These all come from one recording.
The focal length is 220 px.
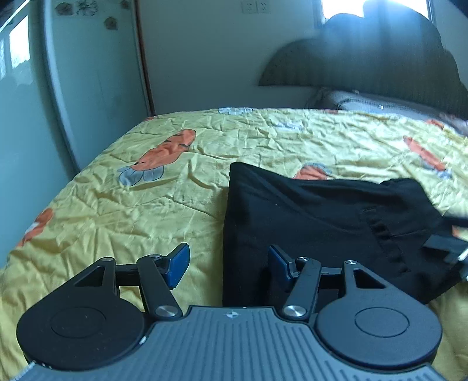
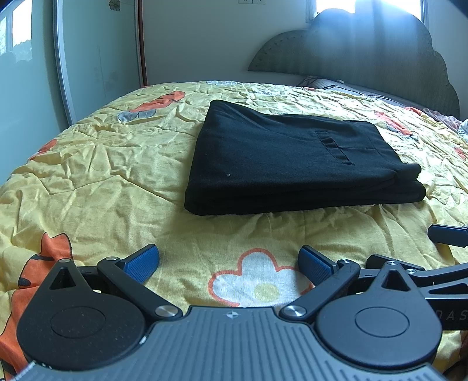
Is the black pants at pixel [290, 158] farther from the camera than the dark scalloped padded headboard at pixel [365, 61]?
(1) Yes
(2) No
2

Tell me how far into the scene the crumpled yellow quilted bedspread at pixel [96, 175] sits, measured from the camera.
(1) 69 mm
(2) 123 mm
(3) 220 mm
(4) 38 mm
3

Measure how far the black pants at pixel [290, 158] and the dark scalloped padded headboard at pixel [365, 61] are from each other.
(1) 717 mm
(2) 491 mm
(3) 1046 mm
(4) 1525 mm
4

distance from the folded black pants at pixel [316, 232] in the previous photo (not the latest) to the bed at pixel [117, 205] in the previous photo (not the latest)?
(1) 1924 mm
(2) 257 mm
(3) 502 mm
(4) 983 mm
2

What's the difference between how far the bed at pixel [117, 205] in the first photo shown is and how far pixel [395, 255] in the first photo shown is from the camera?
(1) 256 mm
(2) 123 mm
2

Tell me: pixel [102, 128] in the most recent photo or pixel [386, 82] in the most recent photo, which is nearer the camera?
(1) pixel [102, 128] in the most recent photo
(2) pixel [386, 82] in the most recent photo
1

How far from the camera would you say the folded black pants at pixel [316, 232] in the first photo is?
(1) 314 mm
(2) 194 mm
2

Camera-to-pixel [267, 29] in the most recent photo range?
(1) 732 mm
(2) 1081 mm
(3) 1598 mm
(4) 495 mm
2

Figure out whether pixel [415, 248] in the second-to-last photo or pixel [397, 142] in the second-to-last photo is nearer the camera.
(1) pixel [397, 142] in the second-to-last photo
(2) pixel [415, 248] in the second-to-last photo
2

